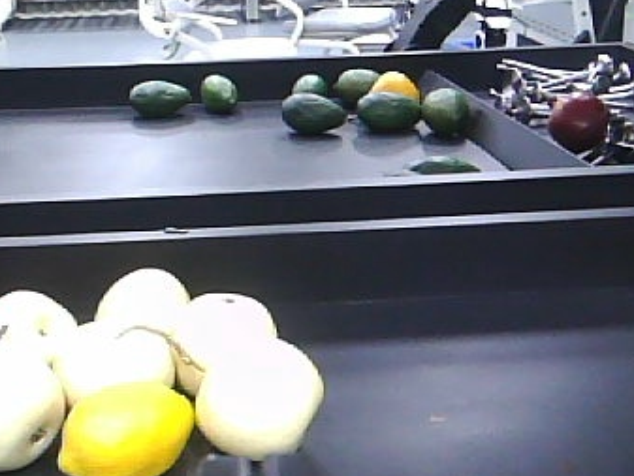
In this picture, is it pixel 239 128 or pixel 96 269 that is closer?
pixel 96 269

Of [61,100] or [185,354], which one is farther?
[61,100]

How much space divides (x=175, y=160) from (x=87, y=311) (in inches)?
18.97

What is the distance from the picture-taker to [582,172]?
967 millimetres

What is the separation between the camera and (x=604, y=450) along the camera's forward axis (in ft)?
2.078

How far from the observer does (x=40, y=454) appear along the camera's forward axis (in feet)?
1.988

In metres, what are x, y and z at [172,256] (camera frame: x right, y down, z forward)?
(-0.129, 0.017, 0.817)

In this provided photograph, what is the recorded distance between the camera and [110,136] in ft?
4.575

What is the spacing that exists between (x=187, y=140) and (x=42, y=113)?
311mm

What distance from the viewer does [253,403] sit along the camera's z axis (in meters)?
0.580

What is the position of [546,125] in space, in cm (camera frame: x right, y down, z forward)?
(31.0, -15.2, 131.2)

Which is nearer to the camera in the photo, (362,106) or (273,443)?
(273,443)

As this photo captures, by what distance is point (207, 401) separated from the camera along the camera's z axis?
592mm

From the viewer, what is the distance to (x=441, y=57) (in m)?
1.628

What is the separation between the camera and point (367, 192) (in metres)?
0.935

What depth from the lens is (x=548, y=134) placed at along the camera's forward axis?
1.310m

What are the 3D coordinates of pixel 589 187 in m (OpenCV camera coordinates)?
(0.272, -0.050, 0.968)

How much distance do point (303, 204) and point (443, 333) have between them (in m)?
0.212

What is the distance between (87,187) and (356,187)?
0.400 m

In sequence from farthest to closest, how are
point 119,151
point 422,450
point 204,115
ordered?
point 204,115 → point 119,151 → point 422,450

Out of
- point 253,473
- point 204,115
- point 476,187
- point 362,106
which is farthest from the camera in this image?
point 204,115

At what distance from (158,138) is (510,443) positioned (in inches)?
34.90

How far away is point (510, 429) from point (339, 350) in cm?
16.7
